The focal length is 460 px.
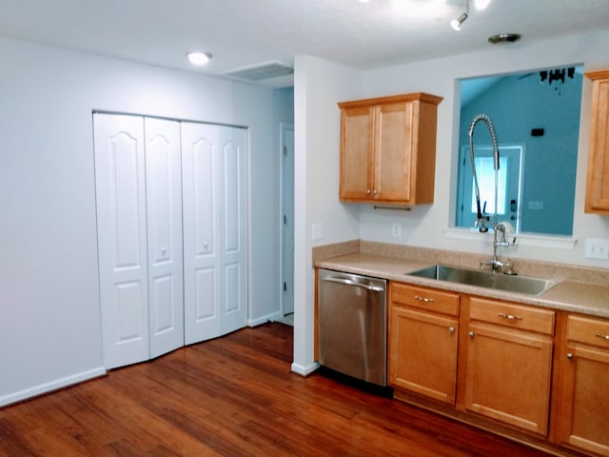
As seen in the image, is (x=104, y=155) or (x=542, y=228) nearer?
(x=104, y=155)

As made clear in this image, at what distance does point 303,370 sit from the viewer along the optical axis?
3586 millimetres

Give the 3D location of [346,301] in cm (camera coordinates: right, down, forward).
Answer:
(31, 54, 335)

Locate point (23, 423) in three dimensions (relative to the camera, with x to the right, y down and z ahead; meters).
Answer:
(-1.77, 1.22, 2.87)

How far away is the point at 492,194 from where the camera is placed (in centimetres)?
673

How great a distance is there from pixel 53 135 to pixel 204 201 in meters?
1.36

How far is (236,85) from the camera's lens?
429 centimetres

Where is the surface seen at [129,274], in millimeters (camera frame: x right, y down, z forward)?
(-1409, 372, 3680)

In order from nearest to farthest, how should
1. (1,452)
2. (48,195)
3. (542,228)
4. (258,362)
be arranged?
(1,452), (48,195), (258,362), (542,228)

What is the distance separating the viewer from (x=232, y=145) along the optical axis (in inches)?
171

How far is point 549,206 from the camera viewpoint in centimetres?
634

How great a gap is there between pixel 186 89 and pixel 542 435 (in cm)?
359

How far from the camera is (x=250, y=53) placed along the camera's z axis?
10.8ft

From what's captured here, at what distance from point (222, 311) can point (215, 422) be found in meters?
1.60

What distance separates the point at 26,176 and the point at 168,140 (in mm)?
1143

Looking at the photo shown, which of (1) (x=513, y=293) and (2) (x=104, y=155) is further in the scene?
(2) (x=104, y=155)

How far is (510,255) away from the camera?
10.5 feet

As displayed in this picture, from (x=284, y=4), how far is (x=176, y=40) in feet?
3.31

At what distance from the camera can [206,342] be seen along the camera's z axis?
430cm

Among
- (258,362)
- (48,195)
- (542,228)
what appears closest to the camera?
(48,195)

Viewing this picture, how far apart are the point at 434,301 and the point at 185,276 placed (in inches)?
88.1

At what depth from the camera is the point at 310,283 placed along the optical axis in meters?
3.56
